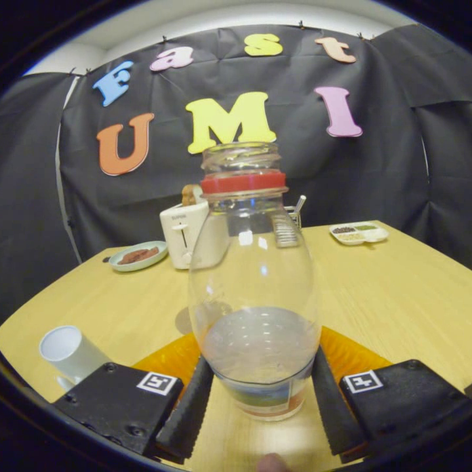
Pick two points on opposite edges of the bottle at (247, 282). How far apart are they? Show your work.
Real size ≈ 5.4 cm
Endpoints: (189, 290), (312, 274)
Apparent size = √((312 - 189)² + (290 - 274)²) = 124 px
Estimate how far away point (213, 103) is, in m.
0.673
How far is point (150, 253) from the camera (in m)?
0.599
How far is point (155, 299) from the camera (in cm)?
36.8
